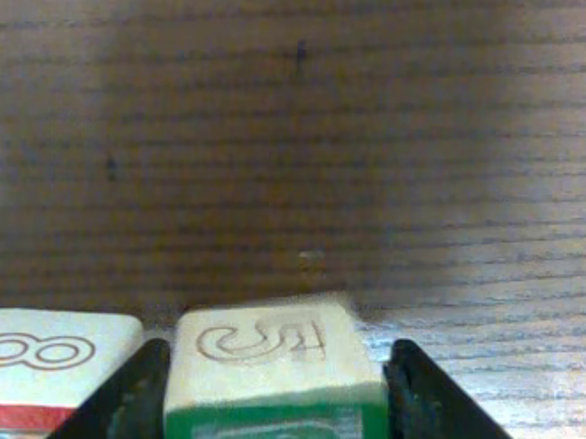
fingers to the wooden block located at (275, 409) how far
(Unit: metres)

0.023 metres

